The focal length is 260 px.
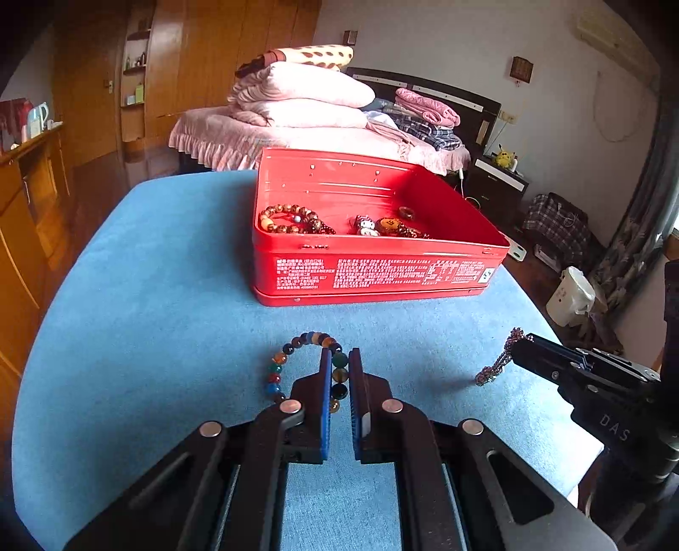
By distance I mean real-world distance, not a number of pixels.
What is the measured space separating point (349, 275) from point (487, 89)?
8.834ft

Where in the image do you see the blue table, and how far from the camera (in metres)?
[149, 297], 0.186 metres

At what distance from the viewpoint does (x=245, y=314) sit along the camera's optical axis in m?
0.197

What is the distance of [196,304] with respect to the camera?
19.3 cm

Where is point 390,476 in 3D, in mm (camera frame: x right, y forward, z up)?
(31, 126, -114)

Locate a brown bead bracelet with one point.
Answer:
[289,218]

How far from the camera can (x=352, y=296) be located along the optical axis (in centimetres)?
21.9

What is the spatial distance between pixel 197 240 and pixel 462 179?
2.207 metres

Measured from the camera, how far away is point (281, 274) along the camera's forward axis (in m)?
0.185

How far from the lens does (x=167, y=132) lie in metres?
2.193

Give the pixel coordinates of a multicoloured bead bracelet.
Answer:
(278, 363)

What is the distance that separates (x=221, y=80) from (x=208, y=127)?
2.043 m

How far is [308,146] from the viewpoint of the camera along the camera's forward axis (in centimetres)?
89.3

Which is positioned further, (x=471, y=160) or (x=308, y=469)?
(x=471, y=160)

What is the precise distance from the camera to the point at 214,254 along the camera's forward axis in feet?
0.786

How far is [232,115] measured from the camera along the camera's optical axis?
106.7 centimetres

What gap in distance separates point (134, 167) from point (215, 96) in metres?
1.321

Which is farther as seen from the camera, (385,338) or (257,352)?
(385,338)

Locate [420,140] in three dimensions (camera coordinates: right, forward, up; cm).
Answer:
(54.4, 148.8, 99.8)

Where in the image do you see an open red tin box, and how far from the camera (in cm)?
(374, 271), 20.4 cm

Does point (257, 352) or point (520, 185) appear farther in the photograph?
point (520, 185)
